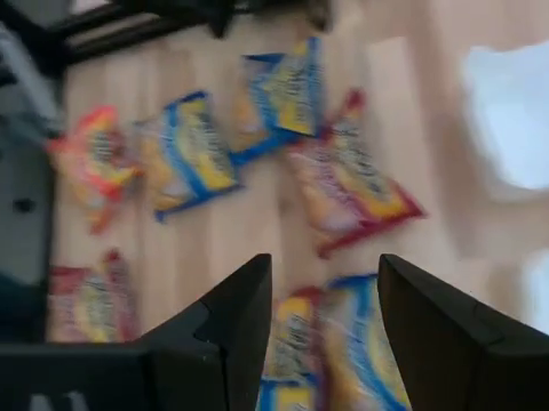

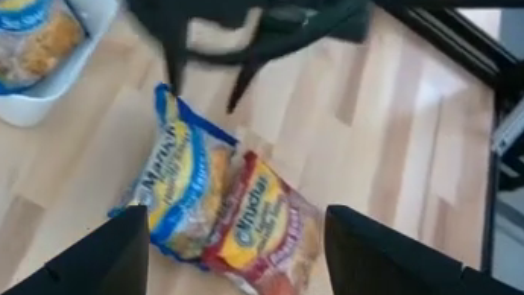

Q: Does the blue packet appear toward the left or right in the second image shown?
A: Left
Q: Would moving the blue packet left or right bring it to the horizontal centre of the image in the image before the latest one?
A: Right
